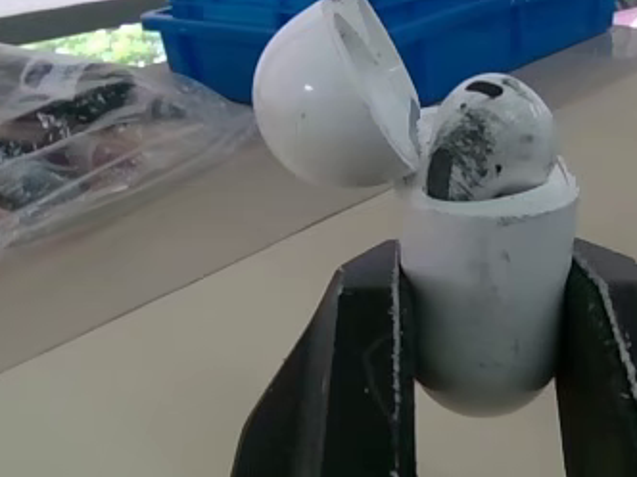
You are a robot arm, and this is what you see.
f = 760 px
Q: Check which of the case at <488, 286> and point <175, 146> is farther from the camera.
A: point <175, 146>
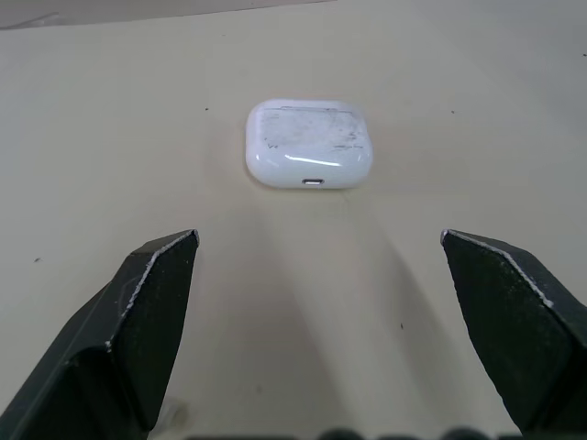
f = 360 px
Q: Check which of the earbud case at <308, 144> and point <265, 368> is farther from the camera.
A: the earbud case at <308, 144>
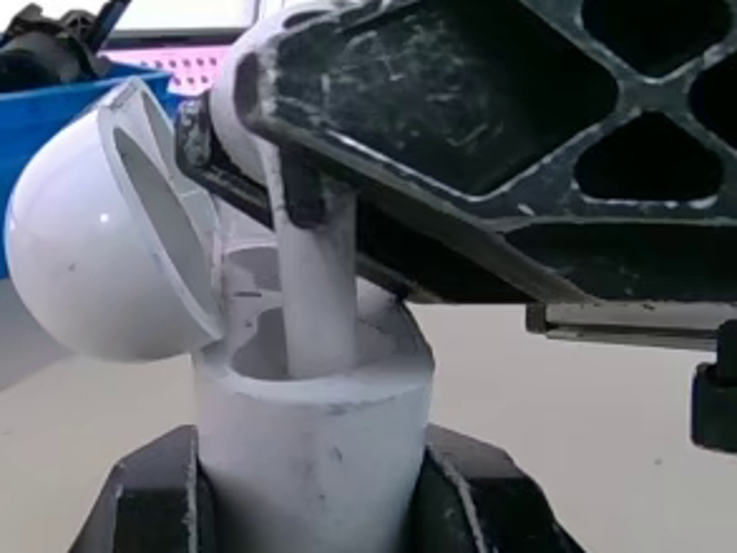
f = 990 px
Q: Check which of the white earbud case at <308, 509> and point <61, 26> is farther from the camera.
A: point <61, 26>
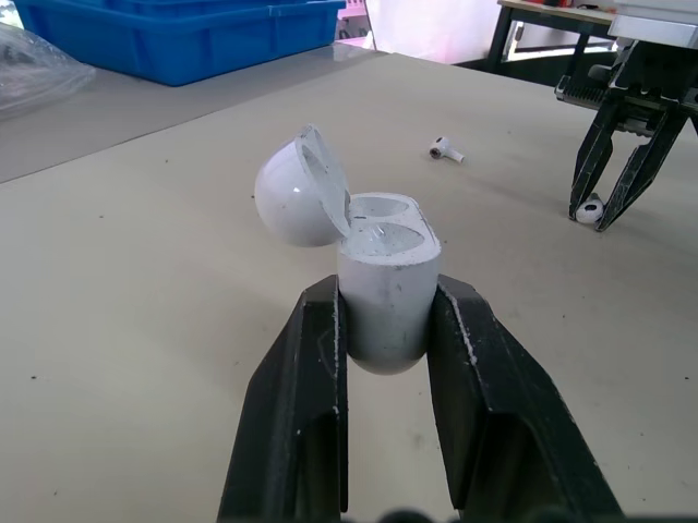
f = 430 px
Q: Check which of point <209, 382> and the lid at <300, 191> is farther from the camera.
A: point <209, 382>
